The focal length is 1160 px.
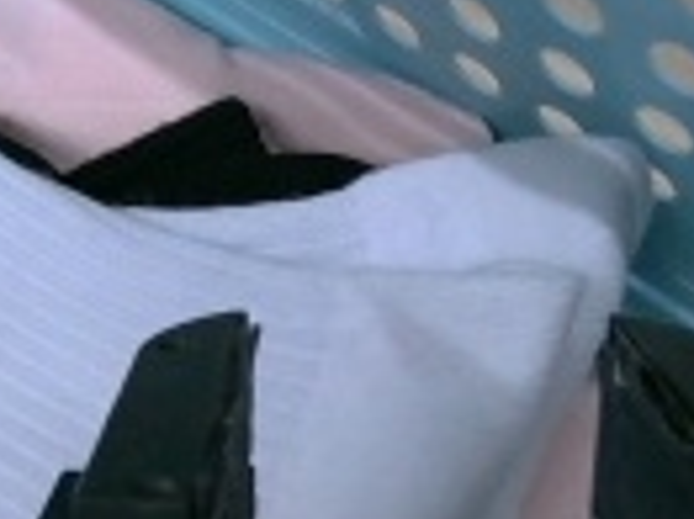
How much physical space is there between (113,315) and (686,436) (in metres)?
0.093

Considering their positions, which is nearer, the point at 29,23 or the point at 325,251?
the point at 325,251

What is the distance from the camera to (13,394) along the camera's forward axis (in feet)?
0.505

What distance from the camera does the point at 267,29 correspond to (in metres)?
0.200

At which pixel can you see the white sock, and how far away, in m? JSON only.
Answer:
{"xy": [7, 357], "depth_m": 0.156}

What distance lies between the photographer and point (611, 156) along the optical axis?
0.154 metres

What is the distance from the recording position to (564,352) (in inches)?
5.73

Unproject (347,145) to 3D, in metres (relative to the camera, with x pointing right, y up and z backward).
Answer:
(0.000, 0.018, -0.182)

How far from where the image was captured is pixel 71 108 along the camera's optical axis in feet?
0.637

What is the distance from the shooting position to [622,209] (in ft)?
0.495

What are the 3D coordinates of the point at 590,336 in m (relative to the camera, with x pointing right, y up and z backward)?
(0.031, -0.010, -0.147)

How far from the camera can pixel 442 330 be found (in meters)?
0.146

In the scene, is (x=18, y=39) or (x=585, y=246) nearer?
(x=585, y=246)

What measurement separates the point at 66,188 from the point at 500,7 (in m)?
0.066

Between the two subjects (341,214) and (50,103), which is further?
(50,103)

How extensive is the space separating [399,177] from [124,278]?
0.131 ft

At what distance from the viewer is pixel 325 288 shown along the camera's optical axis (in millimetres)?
150

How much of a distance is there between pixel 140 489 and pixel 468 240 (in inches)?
3.35
